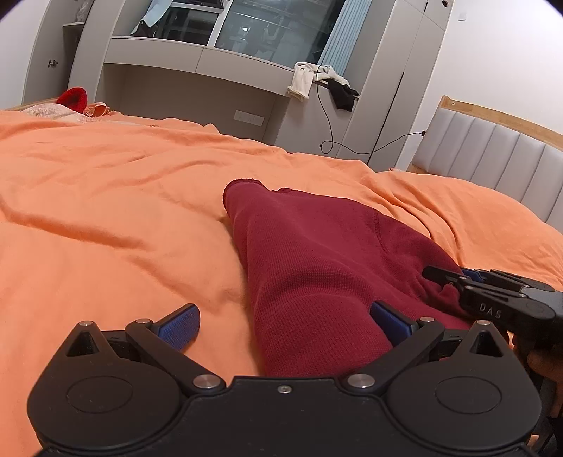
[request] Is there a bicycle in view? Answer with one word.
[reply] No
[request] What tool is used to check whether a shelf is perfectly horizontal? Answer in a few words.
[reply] A spirit level
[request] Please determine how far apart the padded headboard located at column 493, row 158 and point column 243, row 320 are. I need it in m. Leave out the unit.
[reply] 1.474
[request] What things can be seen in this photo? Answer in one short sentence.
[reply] There is a dark red garment, an orange bed cover, a padded headboard, a window, a curtain, some hanging cloths, a thin cable and a black gripper.
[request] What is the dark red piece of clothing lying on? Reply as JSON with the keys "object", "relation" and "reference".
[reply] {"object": "dark red garment", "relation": "on", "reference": "orange bed cover"}
